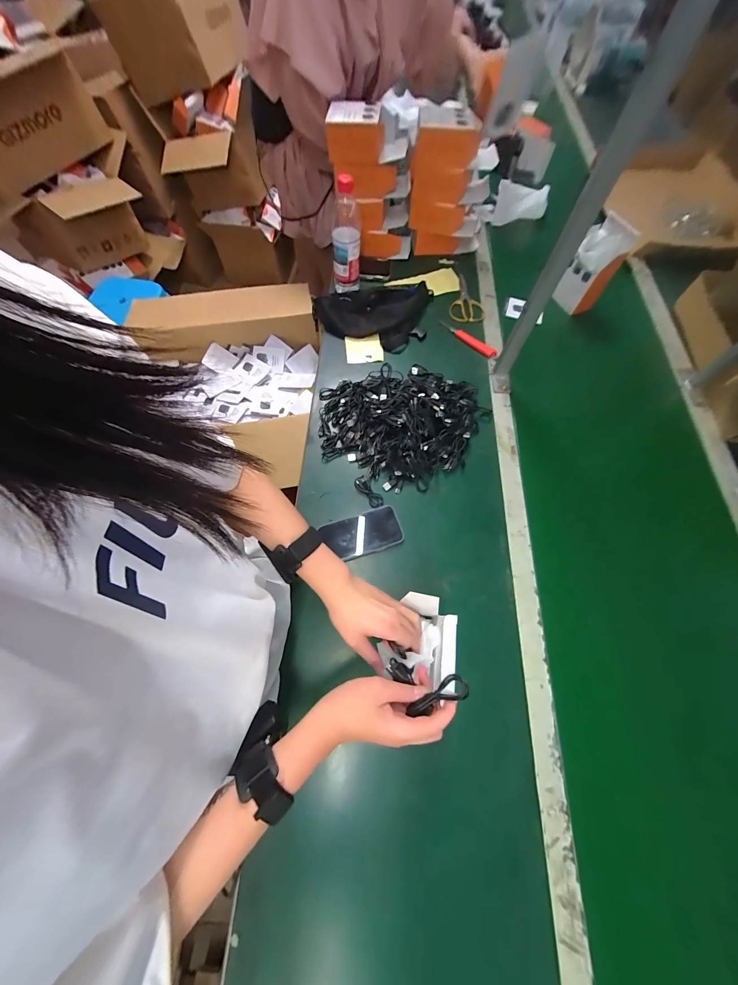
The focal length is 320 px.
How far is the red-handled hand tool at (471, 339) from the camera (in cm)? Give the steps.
Edge pixels: (440, 324), (496, 357)
True size parallel to the image plane ≈ 15.6 cm
Size in pixels = sqrt((496 - 440)^2 + (357 - 324)^2) = 65 px
Depth = focal length * true size / size in pixels = 320 * 15.6 / 65 = 76.8 cm
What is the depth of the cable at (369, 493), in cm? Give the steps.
Edge pixels: (357, 477), (380, 507)
True size parallel to the image plane ≈ 7.0 cm
Size in pixels = sqrt((380 - 357)^2 + (507 - 477)^2) = 38 px
Depth = focal length * true size / size in pixels = 320 * 7.0 / 38 = 58.9 cm
